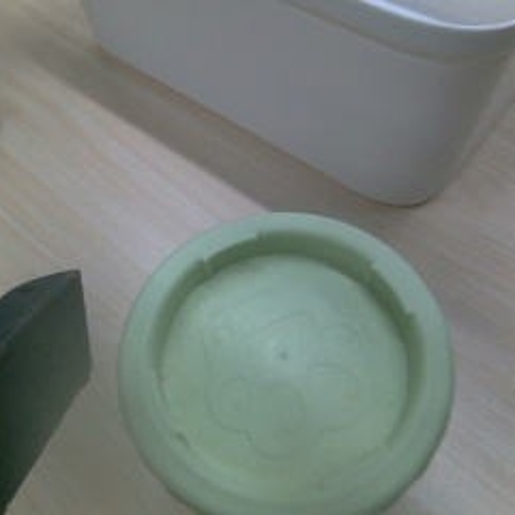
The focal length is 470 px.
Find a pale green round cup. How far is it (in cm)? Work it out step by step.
Pixel: (288, 359)
Endpoints: (119, 364), (451, 364)
Span in the image = 451 - 119 = 332 px
Real span: about 7.9 cm
Depth = focal length * real span / span in the image = 470 * 7.9 / 332 = 11.2 cm
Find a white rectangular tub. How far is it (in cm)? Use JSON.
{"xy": [372, 82], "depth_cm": 16.8}
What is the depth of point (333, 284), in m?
0.128
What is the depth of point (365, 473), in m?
0.100
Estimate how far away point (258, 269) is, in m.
0.132
